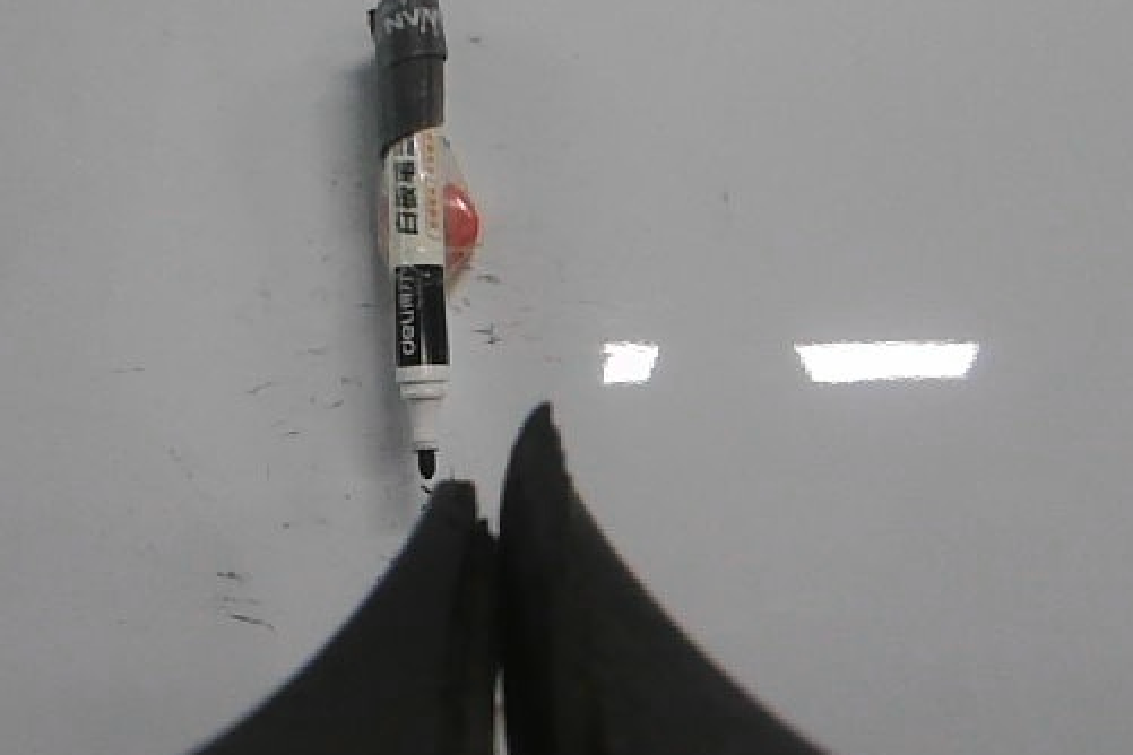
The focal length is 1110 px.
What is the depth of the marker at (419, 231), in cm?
32.0
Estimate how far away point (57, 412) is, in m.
0.329
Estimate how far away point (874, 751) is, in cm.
31.2
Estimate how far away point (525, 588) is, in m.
0.107
